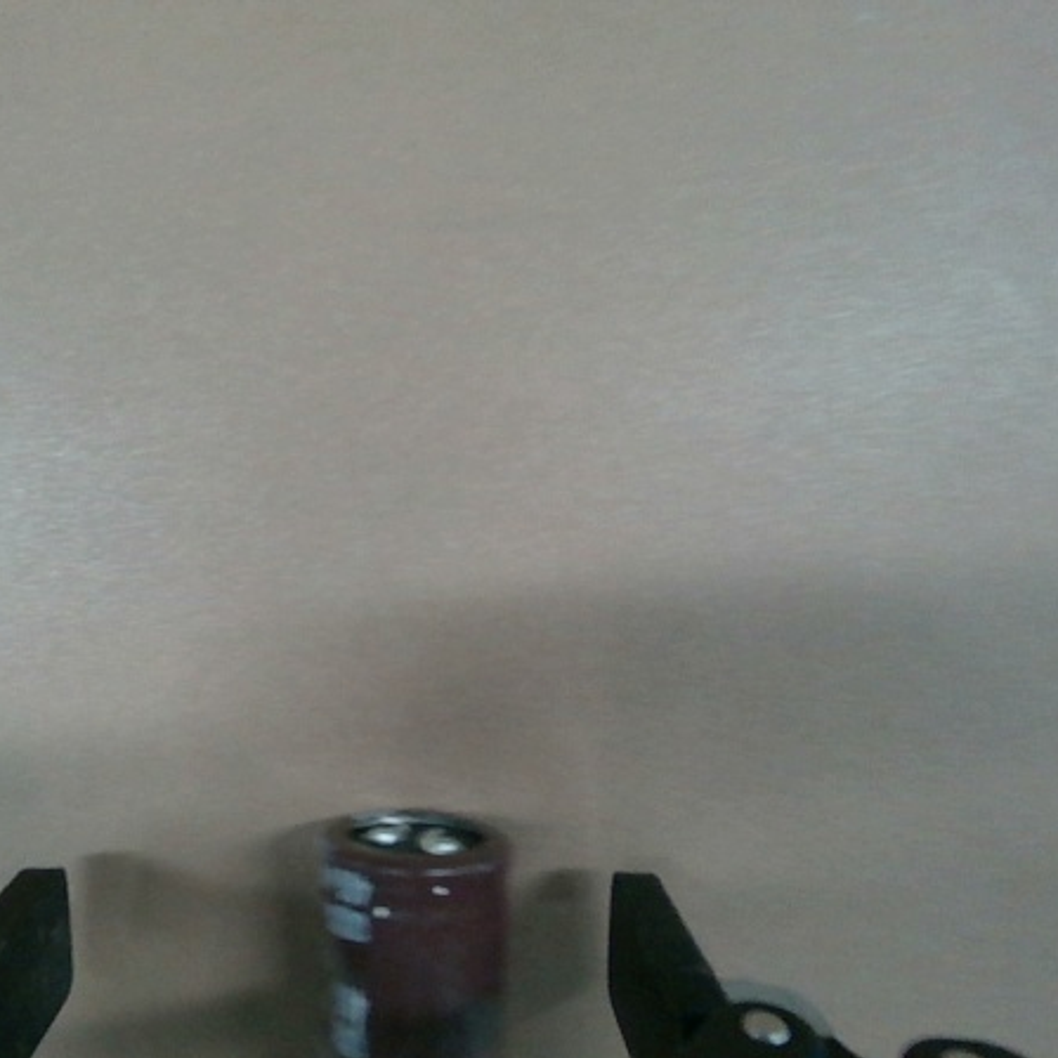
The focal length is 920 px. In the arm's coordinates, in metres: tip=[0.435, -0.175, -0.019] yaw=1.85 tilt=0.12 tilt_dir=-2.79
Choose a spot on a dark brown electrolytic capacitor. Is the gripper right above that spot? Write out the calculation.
Dark brown electrolytic capacitor: pixel (414, 879)
Going straight down, the gripper lands at: (339, 922)
Offset right in the picture ≈ 0.013 m
Offset up in the picture ≈ 0.019 m
Picture right, in the arm's axes = (cos(yaw), sin(yaw)) = (cos(1.85), sin(1.85)) = (-0.276, 0.961)
Picture up, in the arm's axes = (-sin(yaw), cos(yaw)) = (-0.961, -0.276)
Move = offset right * picture right + offset up * picture up = 0.013 * (-0.276, 0.961) + 0.019 * (-0.961, -0.276) = (-0.022, 0.007) m
Target = tip + move = (0.435, -0.175) + (-0.022, 0.007) = (0.413, -0.168) m
Length of the move = sqrt((-0.022)^2 + 0.007^2) = 0.023 m
Lined up (within 0.02 m)? 0.023 >= 0.02, so no
